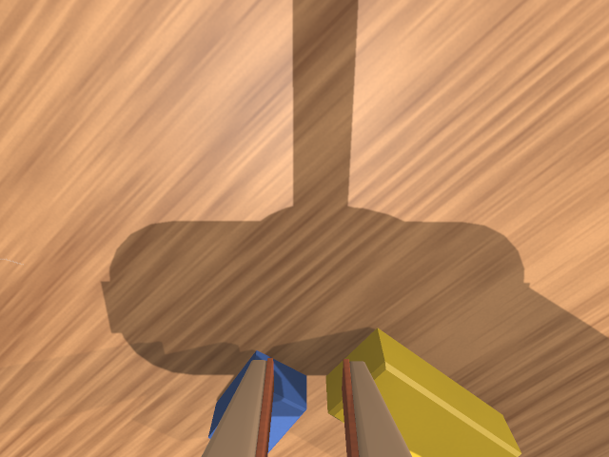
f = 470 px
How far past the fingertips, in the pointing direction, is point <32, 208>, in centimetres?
approx. 2 centimetres
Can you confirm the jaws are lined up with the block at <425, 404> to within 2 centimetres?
no
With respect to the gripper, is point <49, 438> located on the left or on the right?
left
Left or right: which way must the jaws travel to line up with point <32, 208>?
left
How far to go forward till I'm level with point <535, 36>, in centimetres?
approx. 2 centimetres
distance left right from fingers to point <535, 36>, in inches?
right 2 inches
